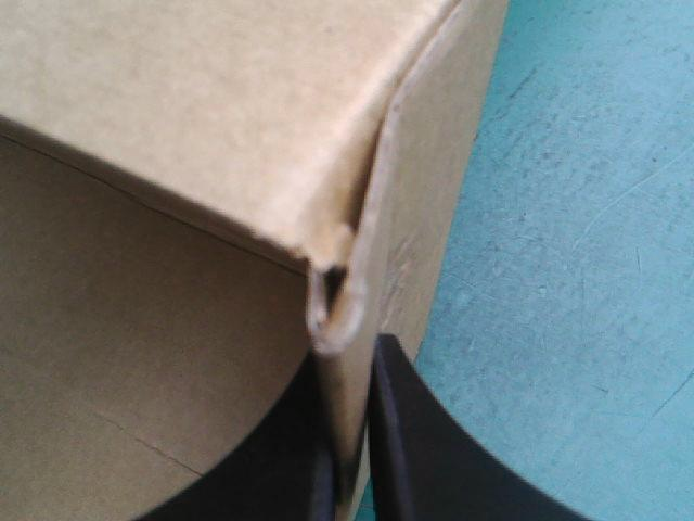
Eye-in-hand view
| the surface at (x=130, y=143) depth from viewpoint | 8.7 cm |
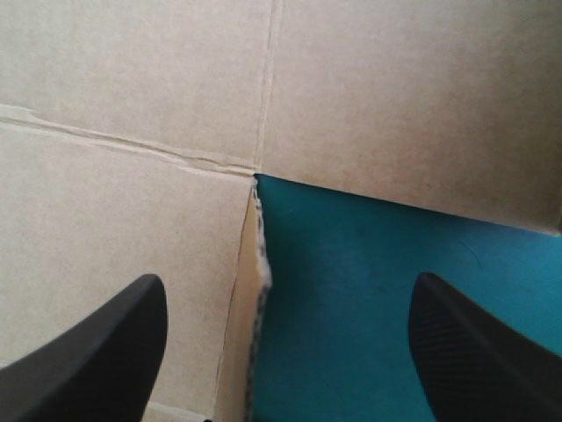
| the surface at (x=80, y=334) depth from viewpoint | 8.7 cm |
